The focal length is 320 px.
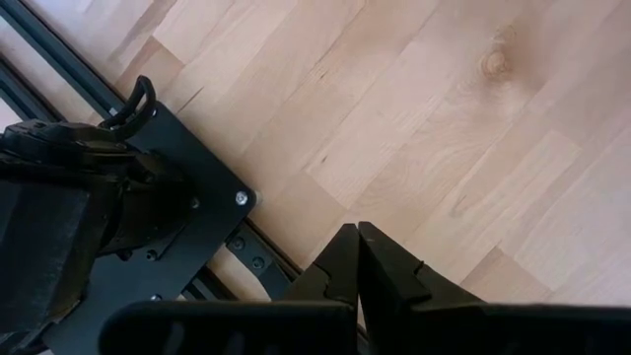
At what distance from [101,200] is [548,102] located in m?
0.27

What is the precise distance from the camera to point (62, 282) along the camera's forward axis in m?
0.13

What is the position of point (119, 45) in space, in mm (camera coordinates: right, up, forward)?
(-183, 125, 292)

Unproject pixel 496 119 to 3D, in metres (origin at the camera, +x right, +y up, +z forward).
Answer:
(0.126, 0.044, 0.225)

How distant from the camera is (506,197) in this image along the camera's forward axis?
0.726 ft

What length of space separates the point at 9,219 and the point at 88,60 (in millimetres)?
258

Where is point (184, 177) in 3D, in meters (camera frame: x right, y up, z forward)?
(-0.097, 0.002, 0.232)

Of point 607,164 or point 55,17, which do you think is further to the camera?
point 55,17

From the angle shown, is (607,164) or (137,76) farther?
(137,76)

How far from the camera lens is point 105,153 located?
0.481 ft

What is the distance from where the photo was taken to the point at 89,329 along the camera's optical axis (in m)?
0.25

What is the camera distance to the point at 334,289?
0.201 feet

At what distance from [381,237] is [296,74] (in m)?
0.20

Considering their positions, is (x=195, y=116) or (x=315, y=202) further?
(x=195, y=116)

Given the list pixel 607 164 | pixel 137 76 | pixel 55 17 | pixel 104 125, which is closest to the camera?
pixel 607 164

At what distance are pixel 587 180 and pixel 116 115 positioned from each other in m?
0.35

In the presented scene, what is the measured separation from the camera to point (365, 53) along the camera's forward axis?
24.5 cm

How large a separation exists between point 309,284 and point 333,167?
0.612 feet

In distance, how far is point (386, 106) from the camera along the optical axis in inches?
9.47

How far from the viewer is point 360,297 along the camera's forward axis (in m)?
0.09

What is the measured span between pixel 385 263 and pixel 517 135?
0.20 metres

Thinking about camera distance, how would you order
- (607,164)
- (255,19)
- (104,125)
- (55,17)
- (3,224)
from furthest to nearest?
(55,17) → (255,19) → (104,125) → (607,164) → (3,224)

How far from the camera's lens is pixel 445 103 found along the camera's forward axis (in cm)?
23.2
